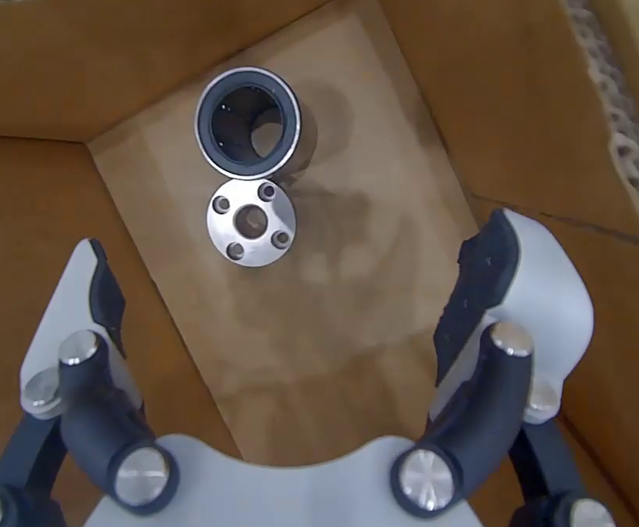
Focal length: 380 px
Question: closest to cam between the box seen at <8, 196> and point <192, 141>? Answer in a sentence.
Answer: Comparing the box seen at <8, 196> with point <192, 141>, the nearer to the camera is the box seen at <8, 196>.

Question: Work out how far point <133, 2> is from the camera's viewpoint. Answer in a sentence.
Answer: The estimated depth of point <133, 2> from the camera is 131 mm.

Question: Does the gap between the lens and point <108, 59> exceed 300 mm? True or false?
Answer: False

